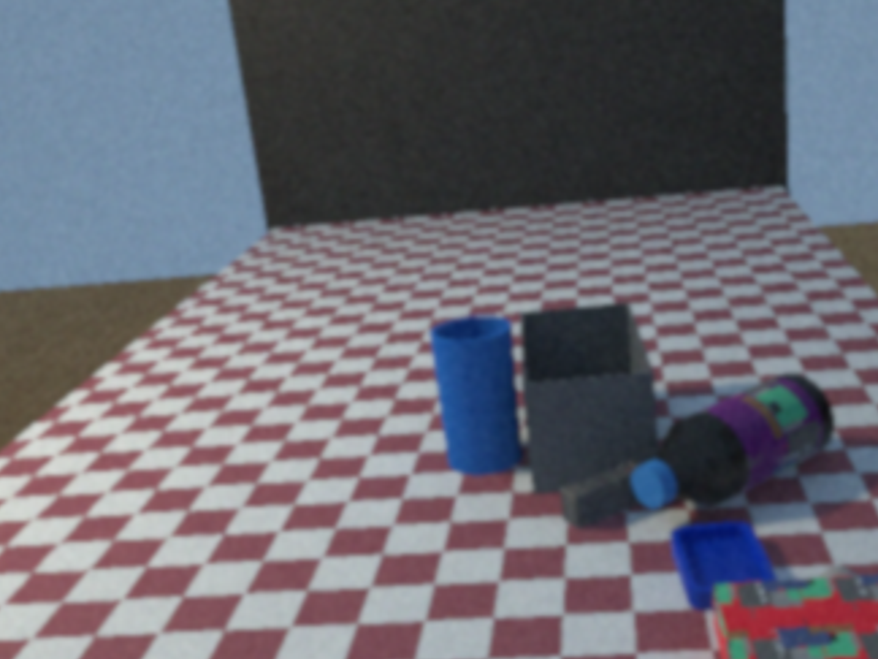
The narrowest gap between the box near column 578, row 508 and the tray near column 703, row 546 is 62 mm.
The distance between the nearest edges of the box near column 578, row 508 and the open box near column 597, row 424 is 12 mm.
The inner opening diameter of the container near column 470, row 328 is 56 mm.
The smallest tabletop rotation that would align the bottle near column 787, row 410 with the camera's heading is 57 degrees.
